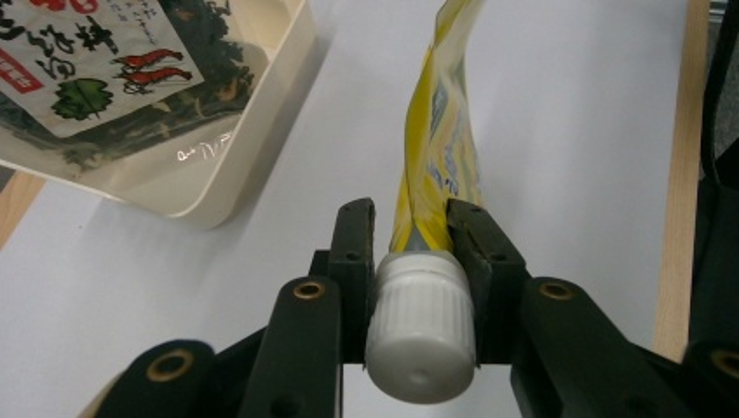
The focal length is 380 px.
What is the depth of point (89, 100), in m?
0.234
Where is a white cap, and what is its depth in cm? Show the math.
Position in the image: (419, 356)
Endpoints: (370, 327), (473, 327)
Size in the image = 473 - 370 = 103 px
Real size ≈ 2.1 cm
Distance = focal length * real size / size in the image = 380 * 2.1 / 103 = 7.7 cm
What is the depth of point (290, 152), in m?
0.315
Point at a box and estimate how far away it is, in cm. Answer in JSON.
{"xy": [183, 178], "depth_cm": 31.8}
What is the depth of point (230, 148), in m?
0.265
